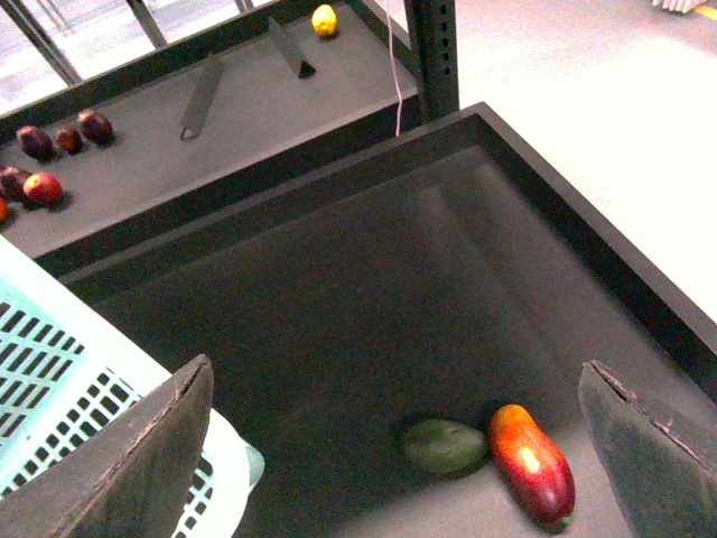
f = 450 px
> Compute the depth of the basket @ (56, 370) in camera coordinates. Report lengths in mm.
It's roughly 412 millimetres from the lens.
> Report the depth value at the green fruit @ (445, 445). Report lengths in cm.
Estimated at 49.7 centimetres.
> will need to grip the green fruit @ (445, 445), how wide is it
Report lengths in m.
0.060 metres, roughly.
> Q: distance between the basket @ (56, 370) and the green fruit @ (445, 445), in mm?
It comes to 401 millimetres.
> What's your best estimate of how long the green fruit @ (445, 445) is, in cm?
I'd put the green fruit @ (445, 445) at 10.1 centimetres.
